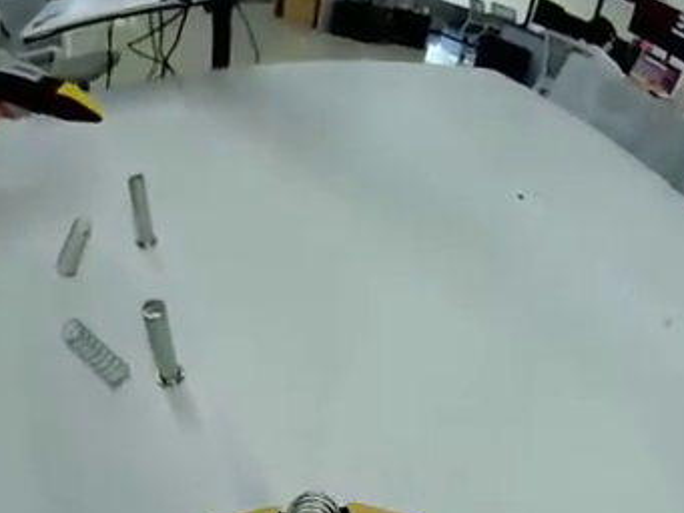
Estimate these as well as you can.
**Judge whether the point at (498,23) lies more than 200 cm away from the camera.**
yes

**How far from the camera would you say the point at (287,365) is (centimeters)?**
23.4 cm

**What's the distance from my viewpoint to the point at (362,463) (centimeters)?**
19.5 cm

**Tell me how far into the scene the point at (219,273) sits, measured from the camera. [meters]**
0.283 m

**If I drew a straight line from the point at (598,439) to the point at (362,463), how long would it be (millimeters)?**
167 mm

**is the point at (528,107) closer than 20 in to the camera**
no

